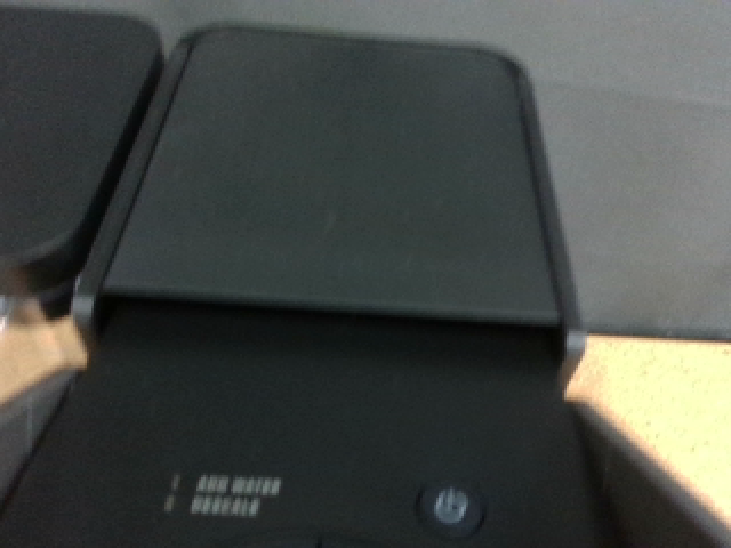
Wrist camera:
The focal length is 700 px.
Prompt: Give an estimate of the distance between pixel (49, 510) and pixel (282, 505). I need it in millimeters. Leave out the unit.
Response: 41

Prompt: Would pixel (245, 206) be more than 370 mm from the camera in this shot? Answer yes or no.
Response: No

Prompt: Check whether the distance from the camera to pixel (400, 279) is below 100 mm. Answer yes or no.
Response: No

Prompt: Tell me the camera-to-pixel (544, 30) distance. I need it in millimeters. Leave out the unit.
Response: 410

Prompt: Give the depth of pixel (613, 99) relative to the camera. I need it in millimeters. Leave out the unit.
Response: 440

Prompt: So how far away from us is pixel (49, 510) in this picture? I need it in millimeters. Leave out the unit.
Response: 125

